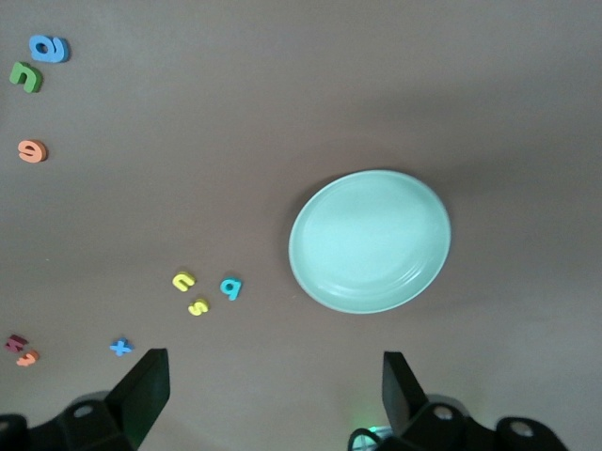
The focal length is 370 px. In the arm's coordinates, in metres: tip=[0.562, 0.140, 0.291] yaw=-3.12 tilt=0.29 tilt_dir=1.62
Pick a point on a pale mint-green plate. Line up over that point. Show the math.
Pale mint-green plate: at (369, 244)
Spot straight below the gripper: (288, 178)
Gap right in the image ≈ 0.101 m
Gap up in the image ≈ -0.089 m
Image right, in the arm's axes = (cos(yaw), sin(yaw)) = (cos(-3.12), sin(-3.12)) = (-1.000, -0.022)
Image up, in the arm's axes = (-sin(yaw), cos(yaw)) = (0.022, -1.000)
Move = gap right * image right + gap up * image up = 0.101 * (-1.000, -0.022) + (-0.089) * (0.022, -1.000) = (-0.103, 0.087) m
Target = tip + move = (0.562, 0.140) + (-0.103, 0.087) = (0.459, 0.227) m
Distance to move = sqrt((-0.103)^2 + 0.087^2) = 0.135 m
Lined up before the move (within 0.02 m)? 0.135 >= 0.02, so no
